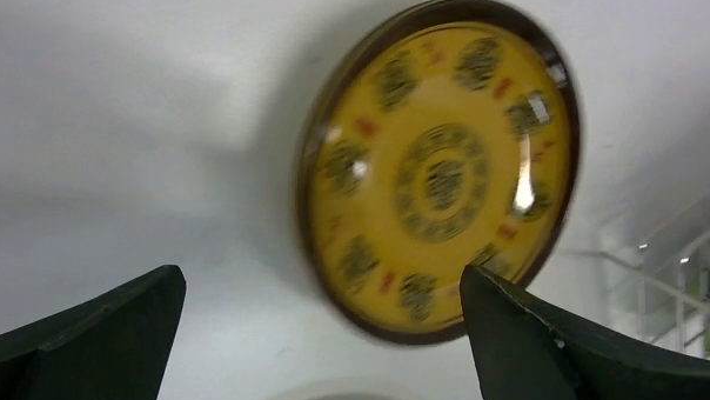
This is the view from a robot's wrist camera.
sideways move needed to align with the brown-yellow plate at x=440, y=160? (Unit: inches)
Right: 2.0 in
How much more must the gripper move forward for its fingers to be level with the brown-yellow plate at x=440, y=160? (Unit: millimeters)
67 mm
